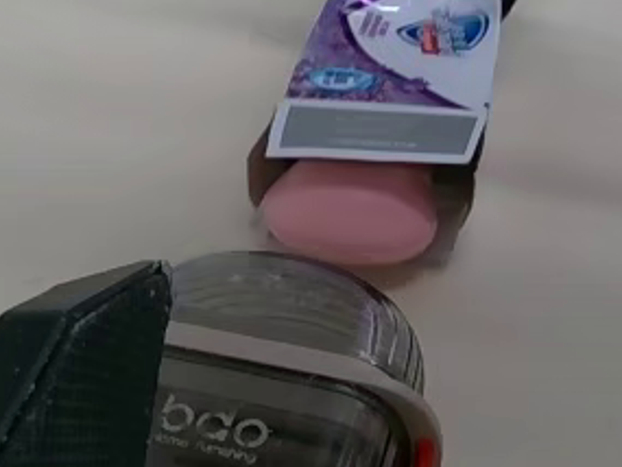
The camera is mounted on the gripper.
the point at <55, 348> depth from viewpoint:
2.9 inches
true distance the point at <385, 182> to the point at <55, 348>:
7.0 inches
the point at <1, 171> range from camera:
11.7 inches
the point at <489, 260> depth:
10.4 inches
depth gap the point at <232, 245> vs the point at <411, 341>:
3.0 inches
